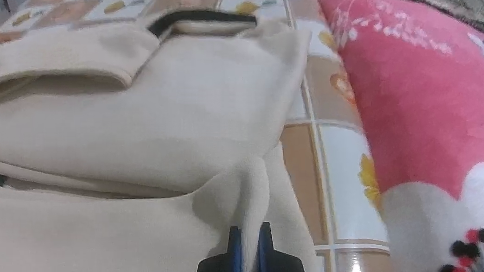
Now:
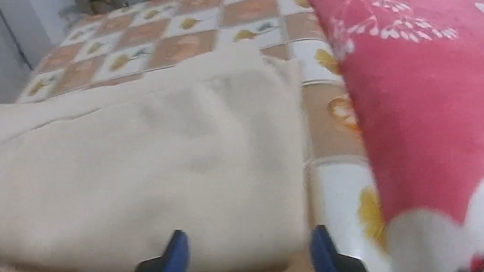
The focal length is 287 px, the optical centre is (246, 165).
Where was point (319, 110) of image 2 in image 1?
[323, 79]
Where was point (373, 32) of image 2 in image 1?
[377, 27]
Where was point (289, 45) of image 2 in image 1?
[293, 21]
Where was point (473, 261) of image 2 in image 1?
[468, 235]
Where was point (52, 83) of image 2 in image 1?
[39, 17]
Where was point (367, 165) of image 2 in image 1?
[364, 136]
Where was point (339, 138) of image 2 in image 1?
[340, 106]
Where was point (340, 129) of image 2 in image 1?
[341, 99]
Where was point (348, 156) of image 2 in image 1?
[349, 124]
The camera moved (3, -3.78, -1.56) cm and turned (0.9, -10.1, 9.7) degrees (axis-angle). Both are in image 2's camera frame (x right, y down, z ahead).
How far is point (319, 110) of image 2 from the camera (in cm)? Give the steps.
Same point in image 1: (323, 79)
Lens distortion: too large to triangulate
Depth by eye ≈ 24.0 cm
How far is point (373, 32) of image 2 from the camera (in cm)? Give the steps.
Same point in image 1: (377, 27)
Lens distortion: too large to triangulate
Depth by eye ≈ 27.8 cm
